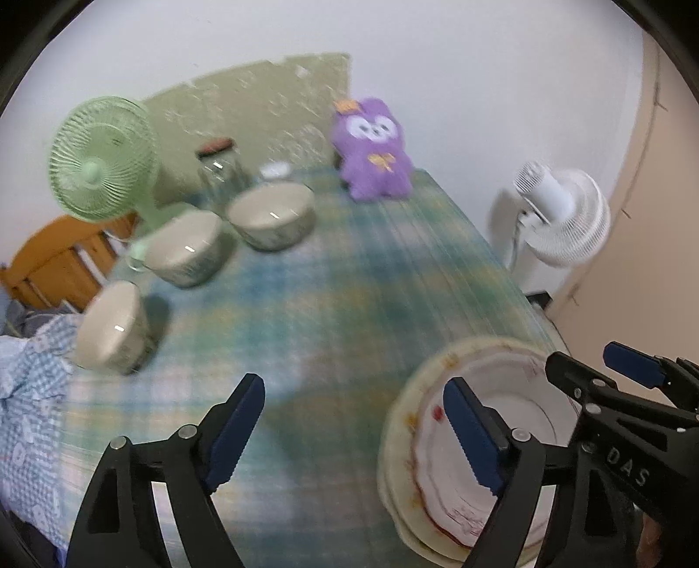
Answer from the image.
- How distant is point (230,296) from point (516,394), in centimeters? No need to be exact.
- roughly 35 centimeters
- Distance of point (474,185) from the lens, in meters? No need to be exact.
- roughly 0.63 meters
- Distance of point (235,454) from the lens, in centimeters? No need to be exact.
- roughly 8 centimeters
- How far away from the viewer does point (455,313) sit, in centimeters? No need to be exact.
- roughly 30 centimeters
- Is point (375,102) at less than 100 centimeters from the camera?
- yes
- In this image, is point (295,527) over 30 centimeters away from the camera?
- no
